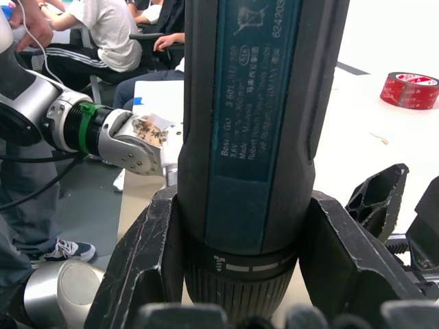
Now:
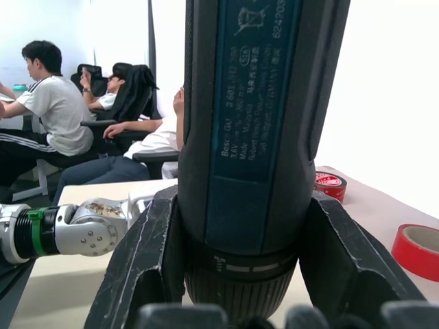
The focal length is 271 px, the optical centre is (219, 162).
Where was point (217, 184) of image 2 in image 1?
on the gripper
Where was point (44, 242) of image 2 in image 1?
moved
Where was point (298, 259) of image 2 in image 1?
on the gripper
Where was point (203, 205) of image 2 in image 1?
on the gripper
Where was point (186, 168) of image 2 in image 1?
on the gripper
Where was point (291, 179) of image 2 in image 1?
on the gripper
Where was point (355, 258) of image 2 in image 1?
on the gripper
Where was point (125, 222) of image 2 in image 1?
hidden
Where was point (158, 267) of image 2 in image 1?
on the gripper
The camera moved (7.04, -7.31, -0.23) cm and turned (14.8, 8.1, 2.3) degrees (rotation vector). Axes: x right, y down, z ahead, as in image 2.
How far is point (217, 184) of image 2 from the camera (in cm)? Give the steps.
In image 1: it moves with the camera, so can't triangulate
Depth ≈ 6.2 cm
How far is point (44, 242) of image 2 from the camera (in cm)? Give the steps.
In image 1: it moved, so can't triangulate
Depth ≈ 28.2 cm
